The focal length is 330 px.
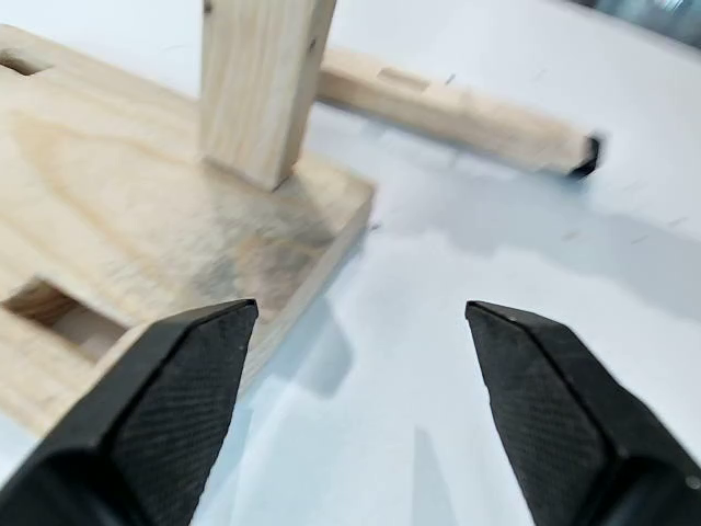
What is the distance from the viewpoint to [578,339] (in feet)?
0.218

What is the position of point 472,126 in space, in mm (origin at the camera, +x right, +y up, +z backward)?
(77, 107, -223)

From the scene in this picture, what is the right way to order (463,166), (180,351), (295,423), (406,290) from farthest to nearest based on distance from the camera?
1. (463,166)
2. (406,290)
3. (295,423)
4. (180,351)

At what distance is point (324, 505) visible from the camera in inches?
4.14

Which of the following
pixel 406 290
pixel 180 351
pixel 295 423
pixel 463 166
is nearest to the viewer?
pixel 180 351

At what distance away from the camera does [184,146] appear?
0.486 ft

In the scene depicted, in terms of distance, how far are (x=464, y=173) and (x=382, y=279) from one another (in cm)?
10.7

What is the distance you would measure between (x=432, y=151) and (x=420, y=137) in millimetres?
16

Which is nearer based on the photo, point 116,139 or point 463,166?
point 116,139

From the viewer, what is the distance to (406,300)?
6.00 inches

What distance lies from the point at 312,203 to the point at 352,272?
3.7 cm

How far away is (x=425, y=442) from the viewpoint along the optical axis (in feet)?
0.391

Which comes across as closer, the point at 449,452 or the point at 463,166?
the point at 449,452

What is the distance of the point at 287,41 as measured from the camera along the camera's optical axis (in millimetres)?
122

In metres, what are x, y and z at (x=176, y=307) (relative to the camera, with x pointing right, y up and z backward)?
(-0.060, -0.007, -0.110)

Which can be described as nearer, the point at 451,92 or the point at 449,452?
the point at 449,452

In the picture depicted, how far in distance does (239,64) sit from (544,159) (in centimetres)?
19.3

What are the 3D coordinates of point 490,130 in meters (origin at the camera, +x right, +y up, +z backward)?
(0.088, 0.103, -0.221)

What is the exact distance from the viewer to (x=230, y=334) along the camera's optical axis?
0.279ft

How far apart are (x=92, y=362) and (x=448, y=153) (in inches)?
8.61

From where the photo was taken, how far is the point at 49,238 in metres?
0.120

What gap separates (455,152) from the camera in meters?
0.226

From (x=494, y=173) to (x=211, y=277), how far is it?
0.189m
